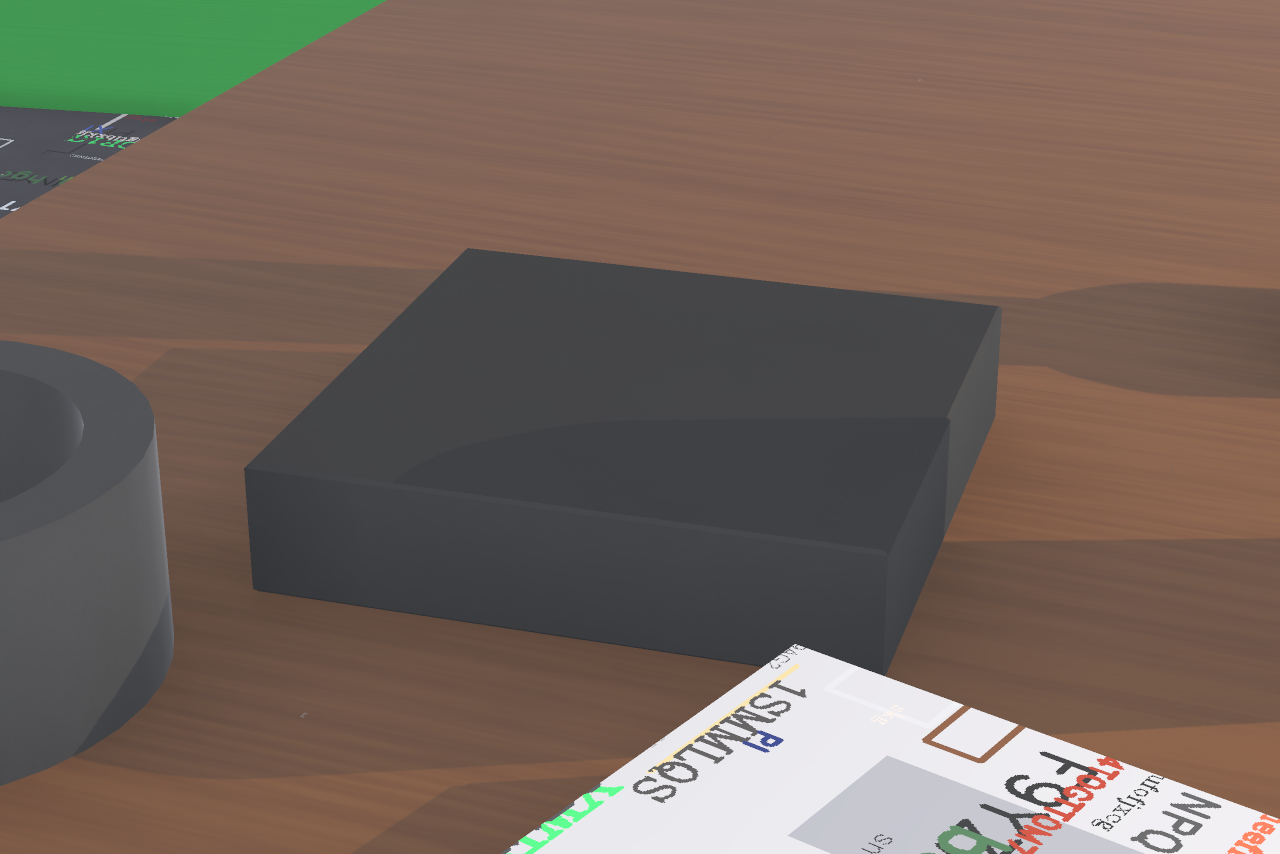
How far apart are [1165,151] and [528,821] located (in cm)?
40.6

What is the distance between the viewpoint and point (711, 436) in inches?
20.78

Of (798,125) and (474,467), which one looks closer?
(474,467)

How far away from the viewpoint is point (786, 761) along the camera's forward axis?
42.2 centimetres

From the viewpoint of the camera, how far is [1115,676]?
497mm

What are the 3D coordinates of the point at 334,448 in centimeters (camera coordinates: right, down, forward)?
(-6.2, 0.4, 52.3)

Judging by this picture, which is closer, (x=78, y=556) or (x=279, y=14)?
(x=78, y=556)

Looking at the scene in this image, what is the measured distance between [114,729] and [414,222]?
275 mm

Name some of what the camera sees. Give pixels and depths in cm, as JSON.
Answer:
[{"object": "box", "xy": [636, 459], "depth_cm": 51.8}]

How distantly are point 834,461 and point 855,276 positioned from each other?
179 millimetres

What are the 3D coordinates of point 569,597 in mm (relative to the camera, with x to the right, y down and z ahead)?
(-14, 34, 506)

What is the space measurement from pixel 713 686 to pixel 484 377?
0.099 m

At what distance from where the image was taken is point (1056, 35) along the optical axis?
35.26 inches

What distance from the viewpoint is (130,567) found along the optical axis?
0.475 metres

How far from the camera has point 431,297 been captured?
59.7cm

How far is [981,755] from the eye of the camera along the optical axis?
1.390 ft

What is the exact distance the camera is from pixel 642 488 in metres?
0.506

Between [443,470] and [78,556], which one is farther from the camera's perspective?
[443,470]
